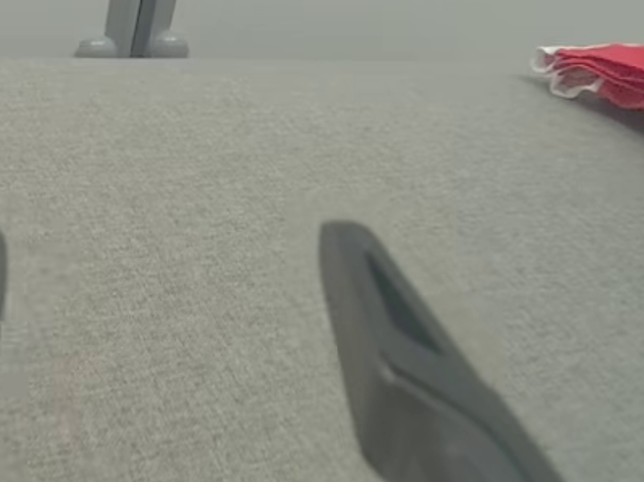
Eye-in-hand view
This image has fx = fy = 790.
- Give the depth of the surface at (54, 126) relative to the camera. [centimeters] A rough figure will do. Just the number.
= 30
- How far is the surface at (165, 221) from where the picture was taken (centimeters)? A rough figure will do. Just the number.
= 26
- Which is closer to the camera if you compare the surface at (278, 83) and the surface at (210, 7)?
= surface at (278, 83)
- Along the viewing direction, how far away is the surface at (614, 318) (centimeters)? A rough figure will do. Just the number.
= 29
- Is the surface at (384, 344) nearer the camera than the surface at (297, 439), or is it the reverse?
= surface at (384, 344)
